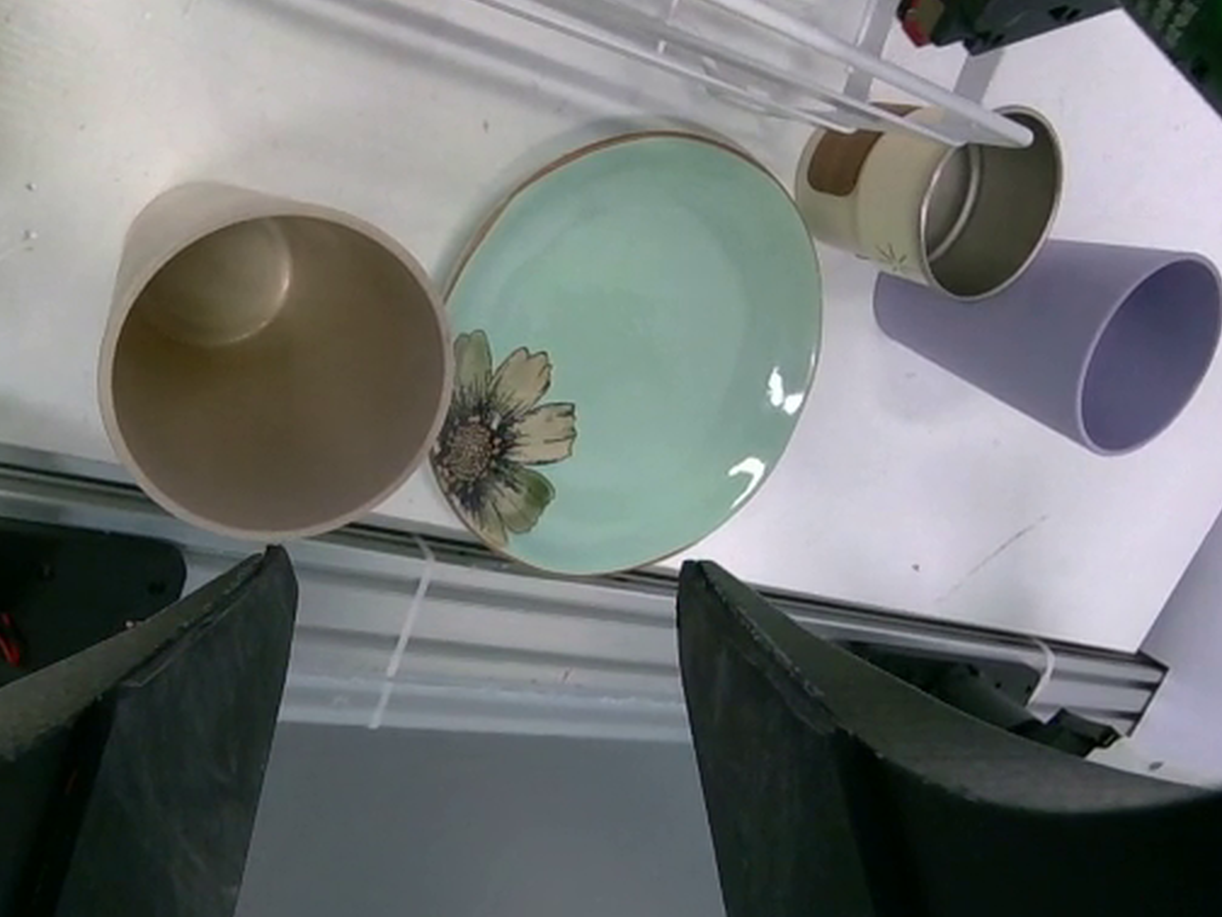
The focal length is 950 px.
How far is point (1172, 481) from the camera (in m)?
0.678
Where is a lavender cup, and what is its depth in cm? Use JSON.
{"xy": [1080, 338], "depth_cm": 37.2}
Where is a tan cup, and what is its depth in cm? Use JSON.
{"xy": [275, 391], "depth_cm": 31.6}
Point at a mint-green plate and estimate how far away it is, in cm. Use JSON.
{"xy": [634, 352], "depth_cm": 42.2}
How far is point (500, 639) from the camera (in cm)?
46.4
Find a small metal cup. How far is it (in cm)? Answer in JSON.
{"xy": [961, 200], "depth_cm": 43.2}
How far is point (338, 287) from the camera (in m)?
0.306
